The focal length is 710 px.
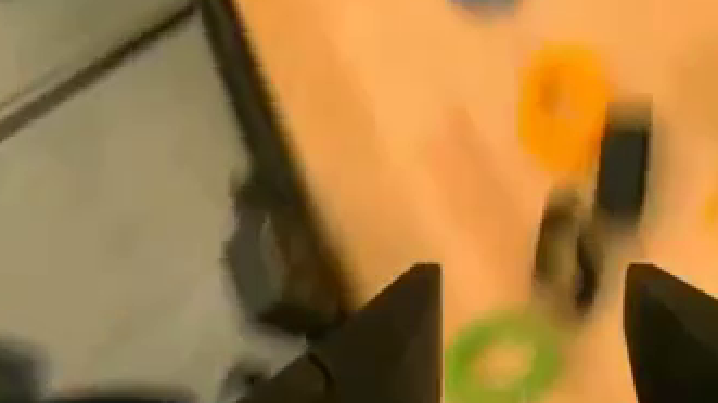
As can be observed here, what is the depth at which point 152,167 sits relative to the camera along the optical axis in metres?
1.682

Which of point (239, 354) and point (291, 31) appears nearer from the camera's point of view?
point (291, 31)

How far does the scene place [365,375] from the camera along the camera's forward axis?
0.070 metres

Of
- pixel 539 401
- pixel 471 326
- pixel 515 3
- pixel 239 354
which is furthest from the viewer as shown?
pixel 239 354

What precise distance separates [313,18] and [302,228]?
14.8 cm

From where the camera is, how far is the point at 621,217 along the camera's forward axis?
0.304 metres

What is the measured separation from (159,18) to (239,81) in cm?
153.7

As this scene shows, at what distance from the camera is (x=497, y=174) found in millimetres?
354

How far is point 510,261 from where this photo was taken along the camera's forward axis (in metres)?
0.333

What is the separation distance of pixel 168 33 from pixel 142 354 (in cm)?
80.8

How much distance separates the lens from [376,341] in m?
0.078

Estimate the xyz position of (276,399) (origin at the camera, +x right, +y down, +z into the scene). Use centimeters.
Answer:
(-0.7, 1.8, 6.7)

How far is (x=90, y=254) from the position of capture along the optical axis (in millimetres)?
1661

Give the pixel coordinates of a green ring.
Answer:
(506, 358)

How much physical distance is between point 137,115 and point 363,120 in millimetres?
1471

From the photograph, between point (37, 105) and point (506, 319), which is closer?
point (506, 319)

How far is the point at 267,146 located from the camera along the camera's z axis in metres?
0.426

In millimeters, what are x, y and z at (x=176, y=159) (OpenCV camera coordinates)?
(-396, -96, 1661)
